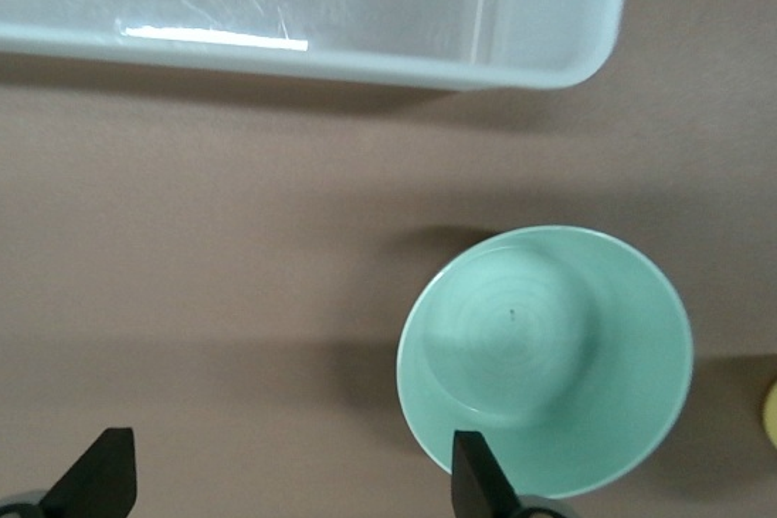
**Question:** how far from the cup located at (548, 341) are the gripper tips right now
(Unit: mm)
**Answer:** Approx. 159 mm

